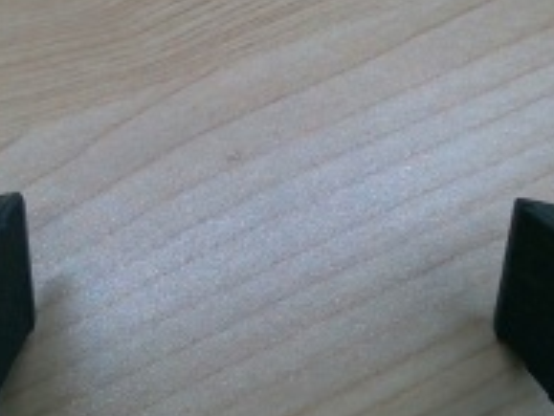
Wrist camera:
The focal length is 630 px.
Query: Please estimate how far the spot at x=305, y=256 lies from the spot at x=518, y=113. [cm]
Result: 5.6cm
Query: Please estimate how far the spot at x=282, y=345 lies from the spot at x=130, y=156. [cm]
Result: 4.7cm
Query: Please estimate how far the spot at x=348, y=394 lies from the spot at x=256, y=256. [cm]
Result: 2.9cm
